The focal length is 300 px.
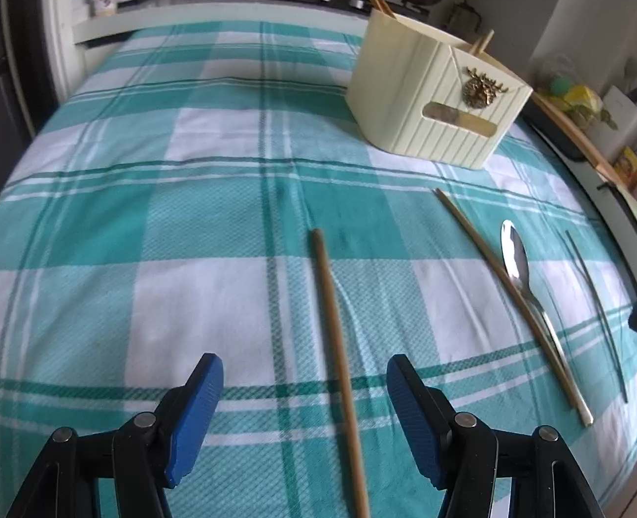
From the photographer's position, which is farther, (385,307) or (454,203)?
(454,203)

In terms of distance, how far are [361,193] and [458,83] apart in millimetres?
139

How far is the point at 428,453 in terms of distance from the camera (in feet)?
0.222

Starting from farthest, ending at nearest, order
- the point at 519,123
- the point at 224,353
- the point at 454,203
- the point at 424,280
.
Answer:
the point at 519,123 → the point at 454,203 → the point at 424,280 → the point at 224,353

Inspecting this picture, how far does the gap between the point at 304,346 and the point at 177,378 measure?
6.7cm

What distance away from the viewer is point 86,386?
0.365 feet

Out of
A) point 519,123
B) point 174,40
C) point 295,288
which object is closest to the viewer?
point 295,288

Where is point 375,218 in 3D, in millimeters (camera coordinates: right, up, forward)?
(42, 30, 222)

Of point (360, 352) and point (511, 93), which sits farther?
point (511, 93)

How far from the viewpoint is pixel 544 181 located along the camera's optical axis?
379 mm

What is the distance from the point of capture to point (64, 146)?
0.201 meters

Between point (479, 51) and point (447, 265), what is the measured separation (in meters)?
0.297

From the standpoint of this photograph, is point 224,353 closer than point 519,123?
Yes

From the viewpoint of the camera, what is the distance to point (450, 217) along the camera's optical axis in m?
0.246

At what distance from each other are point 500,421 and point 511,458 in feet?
0.392

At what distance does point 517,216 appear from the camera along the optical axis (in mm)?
286

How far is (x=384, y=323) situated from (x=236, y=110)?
24.1 cm

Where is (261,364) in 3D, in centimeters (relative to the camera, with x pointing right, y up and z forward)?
(-2.8, -5.2, 14.4)

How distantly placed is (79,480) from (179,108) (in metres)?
0.311

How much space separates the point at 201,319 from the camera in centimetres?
14.9

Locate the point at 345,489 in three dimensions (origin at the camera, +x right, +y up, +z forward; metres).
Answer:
(0.014, -0.109, 0.115)

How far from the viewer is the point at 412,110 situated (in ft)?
0.787

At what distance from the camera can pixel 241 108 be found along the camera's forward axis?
0.273 m
